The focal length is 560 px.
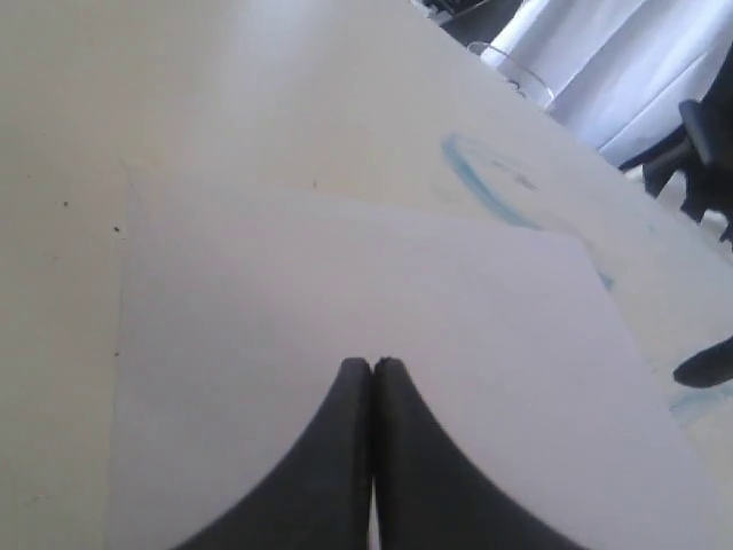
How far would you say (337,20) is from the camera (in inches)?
18.04

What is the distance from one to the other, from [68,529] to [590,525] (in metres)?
0.209

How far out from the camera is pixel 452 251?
0.331m

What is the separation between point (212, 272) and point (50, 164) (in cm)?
8.5

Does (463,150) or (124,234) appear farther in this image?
(463,150)

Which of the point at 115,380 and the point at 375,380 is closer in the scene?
the point at 375,380

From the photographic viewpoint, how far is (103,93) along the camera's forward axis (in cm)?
29.0

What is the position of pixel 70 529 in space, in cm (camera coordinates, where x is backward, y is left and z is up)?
(-16.9, 8.7, -8.3)

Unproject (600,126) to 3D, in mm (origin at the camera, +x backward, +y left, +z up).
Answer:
(-1343, -558, 291)

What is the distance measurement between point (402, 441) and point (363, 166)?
10.80 inches

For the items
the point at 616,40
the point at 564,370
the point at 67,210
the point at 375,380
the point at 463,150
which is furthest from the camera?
the point at 616,40

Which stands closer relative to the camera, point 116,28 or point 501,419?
point 501,419

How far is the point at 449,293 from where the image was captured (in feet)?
1.002

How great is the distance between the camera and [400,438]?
0.085m

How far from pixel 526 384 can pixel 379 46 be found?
298 millimetres

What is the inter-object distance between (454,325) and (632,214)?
25.2 cm

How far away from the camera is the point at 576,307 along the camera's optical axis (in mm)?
348

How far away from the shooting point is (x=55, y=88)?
279 mm

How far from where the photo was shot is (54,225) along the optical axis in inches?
9.14

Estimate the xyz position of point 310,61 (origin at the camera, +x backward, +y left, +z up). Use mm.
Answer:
(-400, 38, 133)

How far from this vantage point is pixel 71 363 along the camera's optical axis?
0.199m

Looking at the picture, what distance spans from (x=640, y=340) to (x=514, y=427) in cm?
13.7

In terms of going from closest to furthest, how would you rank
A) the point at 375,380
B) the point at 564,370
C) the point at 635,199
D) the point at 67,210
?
the point at 375,380 < the point at 67,210 < the point at 564,370 < the point at 635,199
